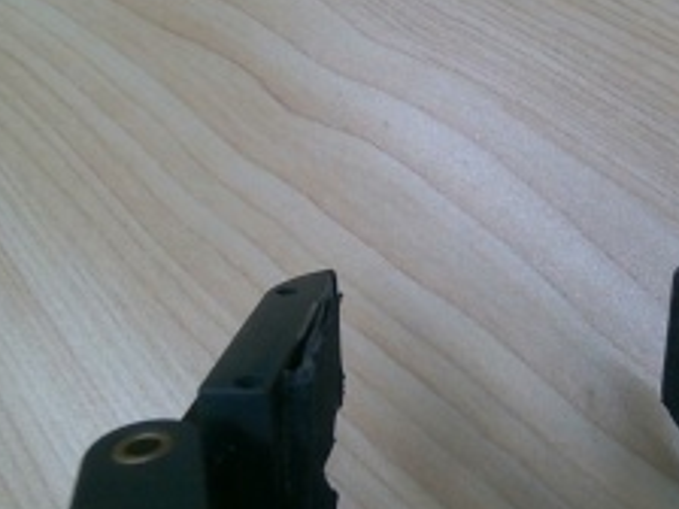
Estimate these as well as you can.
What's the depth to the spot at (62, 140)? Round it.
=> 18cm.
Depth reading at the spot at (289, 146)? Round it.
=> 16cm.
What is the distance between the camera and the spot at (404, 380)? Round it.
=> 12cm.
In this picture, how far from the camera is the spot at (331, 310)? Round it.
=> 9cm.
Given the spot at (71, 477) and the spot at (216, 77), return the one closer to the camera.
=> The spot at (71, 477).
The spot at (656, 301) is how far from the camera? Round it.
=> 12cm.
